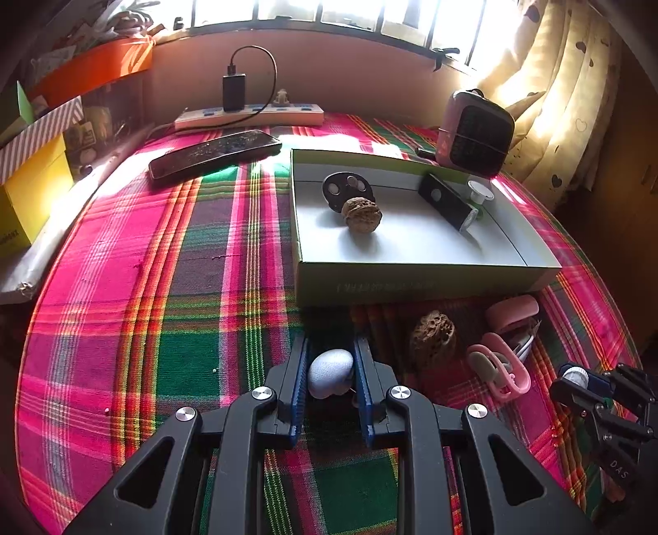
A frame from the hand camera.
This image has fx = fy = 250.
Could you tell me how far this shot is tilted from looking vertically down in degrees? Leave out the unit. 43
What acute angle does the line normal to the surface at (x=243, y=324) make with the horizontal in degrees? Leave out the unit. 90
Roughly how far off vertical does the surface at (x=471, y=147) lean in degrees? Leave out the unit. 4
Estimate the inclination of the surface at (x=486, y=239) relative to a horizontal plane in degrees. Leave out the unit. 1
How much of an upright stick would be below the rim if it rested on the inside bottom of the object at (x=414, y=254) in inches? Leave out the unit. 1.4
